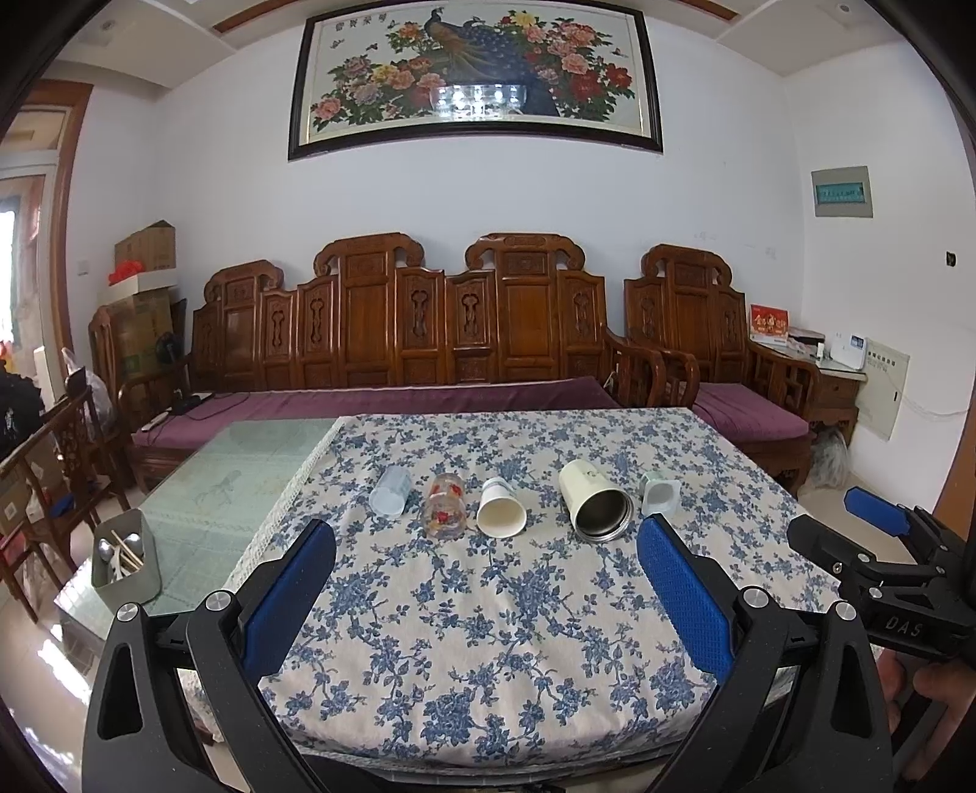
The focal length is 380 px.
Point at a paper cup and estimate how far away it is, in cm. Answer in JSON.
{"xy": [499, 510], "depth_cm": 53.3}
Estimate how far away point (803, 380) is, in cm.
118.9
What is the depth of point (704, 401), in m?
1.291
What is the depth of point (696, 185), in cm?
141.4
